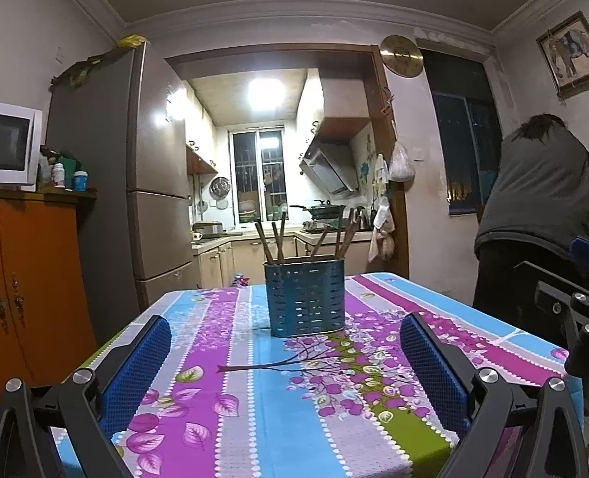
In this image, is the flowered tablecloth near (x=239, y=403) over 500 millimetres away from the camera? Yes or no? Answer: no
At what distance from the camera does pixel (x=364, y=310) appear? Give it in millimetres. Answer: about 628 millimetres
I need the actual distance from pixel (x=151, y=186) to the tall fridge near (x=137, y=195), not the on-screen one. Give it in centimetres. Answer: about 11.9 centimetres
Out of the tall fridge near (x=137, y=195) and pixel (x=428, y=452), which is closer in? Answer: pixel (x=428, y=452)
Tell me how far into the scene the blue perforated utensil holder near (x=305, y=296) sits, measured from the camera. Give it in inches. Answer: about 20.2 inches
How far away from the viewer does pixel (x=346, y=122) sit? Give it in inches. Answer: about 82.3 inches
